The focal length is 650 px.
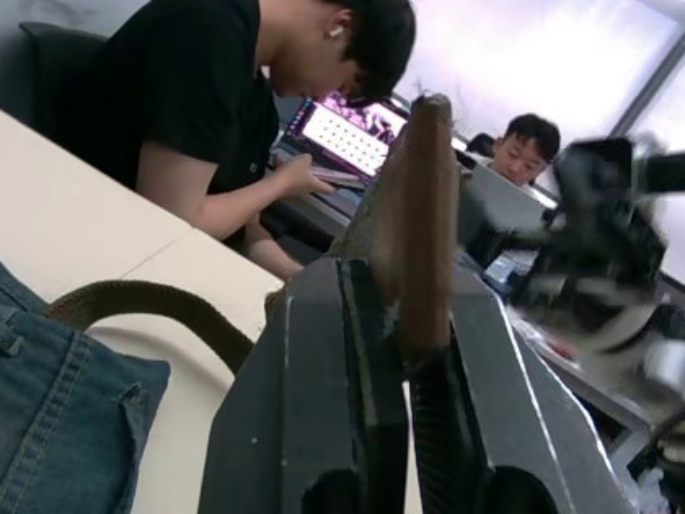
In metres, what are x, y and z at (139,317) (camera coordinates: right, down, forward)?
(-0.149, 0.044, 0.466)

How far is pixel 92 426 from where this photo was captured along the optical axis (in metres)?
0.333

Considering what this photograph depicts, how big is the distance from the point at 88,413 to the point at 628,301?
11.92 inches

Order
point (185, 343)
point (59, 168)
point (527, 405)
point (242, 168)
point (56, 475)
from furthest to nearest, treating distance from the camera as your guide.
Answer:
1. point (242, 168)
2. point (59, 168)
3. point (185, 343)
4. point (56, 475)
5. point (527, 405)

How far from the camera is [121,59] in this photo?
0.890 metres

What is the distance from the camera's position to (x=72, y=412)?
33.5 cm

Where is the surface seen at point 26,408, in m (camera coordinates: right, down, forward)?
(-0.161, 0.077, 0.320)

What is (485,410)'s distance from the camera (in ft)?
0.202

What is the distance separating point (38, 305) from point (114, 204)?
27.6 cm

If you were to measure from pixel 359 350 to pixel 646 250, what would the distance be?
31.4 centimetres

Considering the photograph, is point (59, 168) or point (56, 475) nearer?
point (56, 475)

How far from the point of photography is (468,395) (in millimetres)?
63

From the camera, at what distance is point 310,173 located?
1.074 meters

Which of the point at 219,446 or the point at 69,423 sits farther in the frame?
the point at 69,423

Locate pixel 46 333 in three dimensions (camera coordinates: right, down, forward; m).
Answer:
(-0.177, 0.046, 0.376)

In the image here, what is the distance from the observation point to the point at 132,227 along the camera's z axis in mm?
632

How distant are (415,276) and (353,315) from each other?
0.012 meters

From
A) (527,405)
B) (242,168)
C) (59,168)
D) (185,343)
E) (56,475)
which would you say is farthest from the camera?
(242,168)

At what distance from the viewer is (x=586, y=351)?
1.241 feet

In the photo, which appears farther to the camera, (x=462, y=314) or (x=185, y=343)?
(x=185, y=343)

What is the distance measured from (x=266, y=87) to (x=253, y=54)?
0.072 metres

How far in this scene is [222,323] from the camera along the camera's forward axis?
45.8cm
